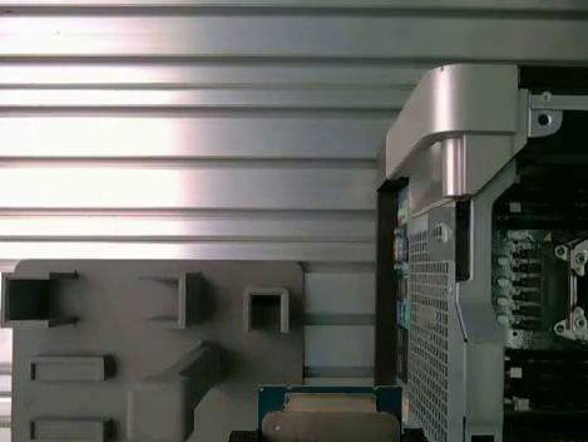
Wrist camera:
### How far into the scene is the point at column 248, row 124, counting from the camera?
It's 39.1 centimetres away.

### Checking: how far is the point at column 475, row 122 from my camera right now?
21.5 centimetres, roughly.

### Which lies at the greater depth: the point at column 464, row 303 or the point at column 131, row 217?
Farther: the point at column 131, row 217

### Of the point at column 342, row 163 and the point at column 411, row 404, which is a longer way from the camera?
The point at column 342, row 163, by depth.

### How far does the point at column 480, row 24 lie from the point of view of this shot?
I'd estimate 39.7 centimetres.

